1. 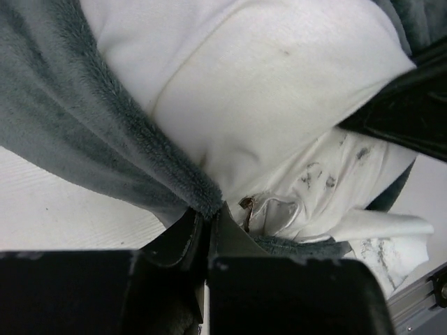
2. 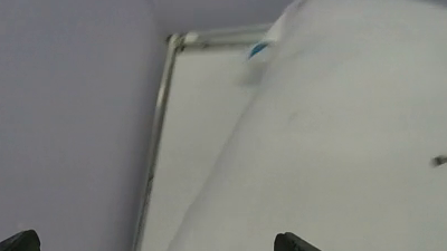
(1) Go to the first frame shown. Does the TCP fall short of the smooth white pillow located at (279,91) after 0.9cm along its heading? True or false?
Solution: true
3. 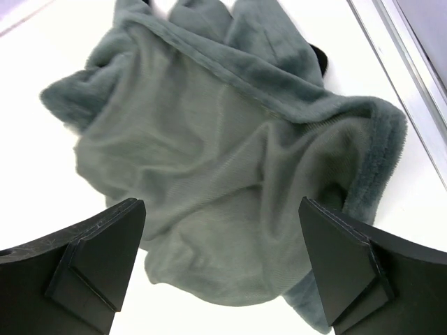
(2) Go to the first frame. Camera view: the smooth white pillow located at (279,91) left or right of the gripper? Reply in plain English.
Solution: For alignment with the smooth white pillow located at (279,91), the direction of travel is right.
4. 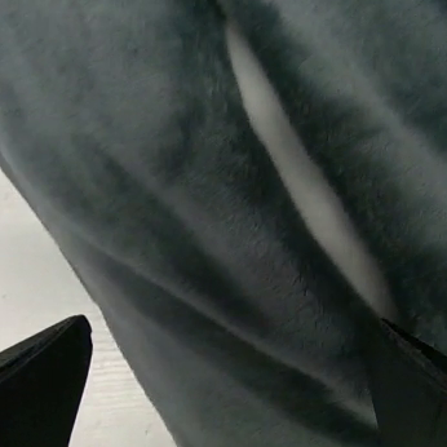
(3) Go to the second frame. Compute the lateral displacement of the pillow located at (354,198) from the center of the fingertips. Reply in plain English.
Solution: Measured sideways from the fingers, the position of the pillow located at (354,198) is 16.3cm to the right.
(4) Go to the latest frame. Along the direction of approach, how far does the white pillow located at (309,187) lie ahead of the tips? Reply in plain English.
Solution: The along-axis distance from the fingertips to the white pillow located at (309,187) works out to 3.2cm.
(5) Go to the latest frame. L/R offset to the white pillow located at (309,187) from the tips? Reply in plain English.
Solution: The side offset from the fingertips to the white pillow located at (309,187) works out to 2.3cm to the right.
